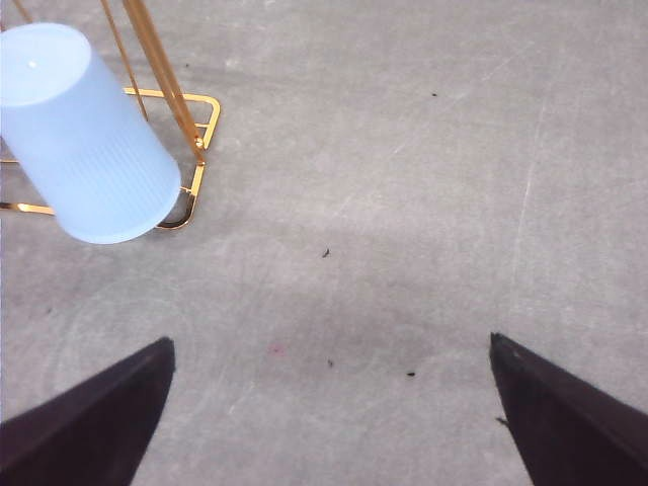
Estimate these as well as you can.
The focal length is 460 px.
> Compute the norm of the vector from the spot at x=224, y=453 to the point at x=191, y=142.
Measured in 3D, the distance from the spot at x=224, y=453 to the point at x=191, y=142 is 305mm.
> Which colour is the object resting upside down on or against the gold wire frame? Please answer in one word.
Blue
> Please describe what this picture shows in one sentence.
A light blue plastic cup lies tilted by a gold-coloured wire frame at the upper left of a worn grey surface scattered with small dark specks, with two dark gripper fingers visible at the lower corners.
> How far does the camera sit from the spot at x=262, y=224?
The spot at x=262, y=224 appears at a camera distance of 347mm.
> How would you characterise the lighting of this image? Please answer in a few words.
Even, diffuse lighting without harsh shadows.
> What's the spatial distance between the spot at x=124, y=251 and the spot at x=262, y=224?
Taking depth into account, the spot at x=124, y=251 and the spot at x=262, y=224 are 102mm apart.
